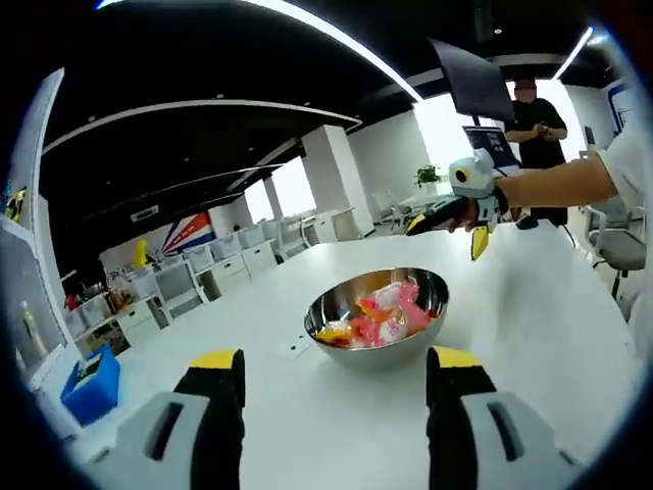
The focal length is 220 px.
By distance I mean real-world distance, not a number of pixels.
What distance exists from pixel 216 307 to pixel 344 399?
664 mm

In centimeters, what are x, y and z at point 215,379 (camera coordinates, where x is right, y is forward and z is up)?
(-5.1, 6.9, -5.6)

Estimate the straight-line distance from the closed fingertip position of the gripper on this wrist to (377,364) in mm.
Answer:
125

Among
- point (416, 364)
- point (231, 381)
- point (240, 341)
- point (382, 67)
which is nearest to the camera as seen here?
point (231, 381)

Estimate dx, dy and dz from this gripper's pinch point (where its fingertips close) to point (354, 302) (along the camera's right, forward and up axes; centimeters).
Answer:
(3.7, 23.4, -4.2)

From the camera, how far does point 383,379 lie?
242 mm

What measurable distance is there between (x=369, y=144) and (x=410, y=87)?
2056mm

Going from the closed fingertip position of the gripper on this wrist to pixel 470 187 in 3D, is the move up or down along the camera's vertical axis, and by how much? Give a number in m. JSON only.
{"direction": "up", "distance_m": 0.153}

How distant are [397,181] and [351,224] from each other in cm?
166.6

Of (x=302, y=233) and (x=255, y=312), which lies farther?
(x=302, y=233)

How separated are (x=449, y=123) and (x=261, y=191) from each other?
16.151 feet

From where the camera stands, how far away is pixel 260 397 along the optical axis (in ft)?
0.831

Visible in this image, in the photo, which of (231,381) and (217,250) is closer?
(231,381)

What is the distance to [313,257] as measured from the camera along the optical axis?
1.005 metres

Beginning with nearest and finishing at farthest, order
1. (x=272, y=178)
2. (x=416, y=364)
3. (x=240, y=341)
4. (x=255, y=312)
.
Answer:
(x=416, y=364), (x=240, y=341), (x=255, y=312), (x=272, y=178)

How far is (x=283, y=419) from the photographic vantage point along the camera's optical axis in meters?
0.209

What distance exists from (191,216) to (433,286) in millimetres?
6996

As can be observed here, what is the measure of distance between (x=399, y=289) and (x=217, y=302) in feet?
2.526

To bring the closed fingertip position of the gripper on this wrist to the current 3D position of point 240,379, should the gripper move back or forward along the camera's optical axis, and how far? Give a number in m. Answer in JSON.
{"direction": "back", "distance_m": 0.041}

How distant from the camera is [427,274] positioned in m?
0.305

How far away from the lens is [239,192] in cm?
557.5

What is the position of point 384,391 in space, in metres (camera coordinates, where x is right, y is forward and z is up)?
(0.062, 0.221, -0.179)

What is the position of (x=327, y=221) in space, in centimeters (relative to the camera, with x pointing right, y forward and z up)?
(-11.3, 325.7, 41.7)

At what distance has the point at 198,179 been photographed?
4086 mm

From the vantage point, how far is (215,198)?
5.298m

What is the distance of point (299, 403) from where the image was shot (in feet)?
0.765
